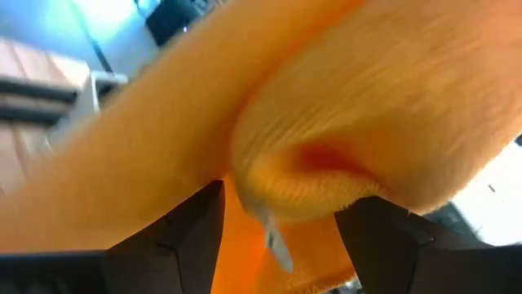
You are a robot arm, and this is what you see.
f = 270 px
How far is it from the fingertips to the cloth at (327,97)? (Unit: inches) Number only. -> 1.8
